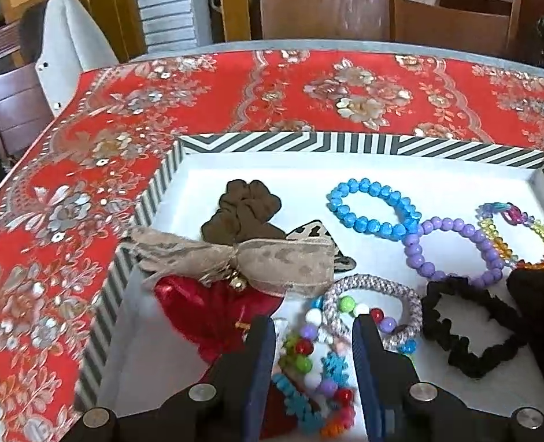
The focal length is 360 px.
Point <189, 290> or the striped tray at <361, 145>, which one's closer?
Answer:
Point <189, 290>.
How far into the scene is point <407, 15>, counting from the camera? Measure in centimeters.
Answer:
74.4 centimeters.
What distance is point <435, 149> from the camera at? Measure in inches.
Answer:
10.5 inches.
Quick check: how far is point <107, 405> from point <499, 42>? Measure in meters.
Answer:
1.079 meters.
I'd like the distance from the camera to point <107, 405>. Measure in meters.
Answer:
0.164 meters.
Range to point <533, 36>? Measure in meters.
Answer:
0.619 meters.
